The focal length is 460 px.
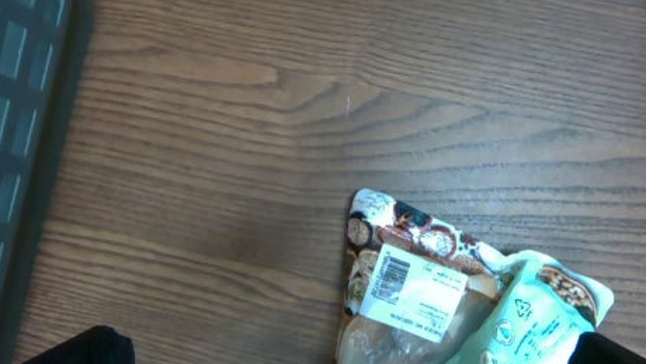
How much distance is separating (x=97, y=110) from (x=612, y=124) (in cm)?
32.2

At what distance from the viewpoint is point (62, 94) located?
0.299 metres

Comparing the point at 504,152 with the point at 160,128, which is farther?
the point at 160,128

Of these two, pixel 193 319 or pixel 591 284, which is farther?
pixel 193 319

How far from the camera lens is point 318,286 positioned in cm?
27.5

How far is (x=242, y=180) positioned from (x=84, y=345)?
0.204m

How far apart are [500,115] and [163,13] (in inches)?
8.82

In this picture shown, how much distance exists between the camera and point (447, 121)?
0.277 m

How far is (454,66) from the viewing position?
0.280 metres

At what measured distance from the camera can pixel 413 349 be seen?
23.5 cm

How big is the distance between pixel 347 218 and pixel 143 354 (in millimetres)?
151

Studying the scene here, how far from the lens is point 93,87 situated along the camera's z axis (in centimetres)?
30.1

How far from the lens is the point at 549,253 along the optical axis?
0.264 meters

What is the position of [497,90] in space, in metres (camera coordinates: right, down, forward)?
(0.107, -0.056, 0.276)

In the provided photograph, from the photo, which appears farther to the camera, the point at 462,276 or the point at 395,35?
the point at 395,35

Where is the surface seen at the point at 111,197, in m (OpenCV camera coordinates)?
(-0.133, 0.010, 0.294)

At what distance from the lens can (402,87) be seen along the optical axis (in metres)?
0.282

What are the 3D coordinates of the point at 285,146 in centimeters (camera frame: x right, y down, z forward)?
(-2.3, -2.2, 28.5)

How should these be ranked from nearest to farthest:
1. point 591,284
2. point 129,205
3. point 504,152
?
point 591,284
point 504,152
point 129,205

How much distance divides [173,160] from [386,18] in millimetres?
161

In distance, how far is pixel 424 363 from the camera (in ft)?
0.764

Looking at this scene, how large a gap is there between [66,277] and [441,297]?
0.231 m

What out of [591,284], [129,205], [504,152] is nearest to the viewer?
[591,284]
